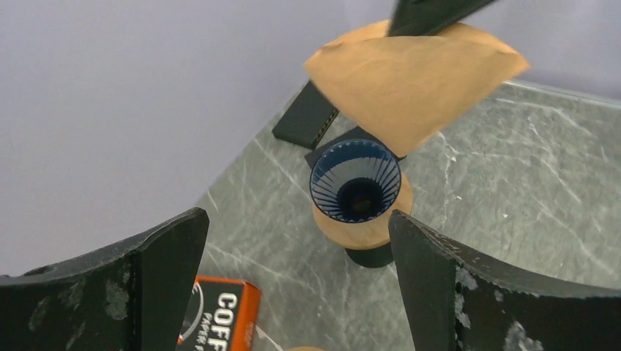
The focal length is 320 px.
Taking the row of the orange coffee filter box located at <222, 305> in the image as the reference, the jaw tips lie above it.
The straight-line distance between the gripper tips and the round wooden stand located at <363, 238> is 21.9 cm.
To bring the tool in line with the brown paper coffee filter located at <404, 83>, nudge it right.
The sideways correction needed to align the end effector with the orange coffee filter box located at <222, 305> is 11.9 cm to the left.
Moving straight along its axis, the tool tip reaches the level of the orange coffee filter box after 6.1 cm.
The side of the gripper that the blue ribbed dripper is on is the right.
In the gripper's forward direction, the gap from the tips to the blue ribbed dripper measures 16.7 cm.
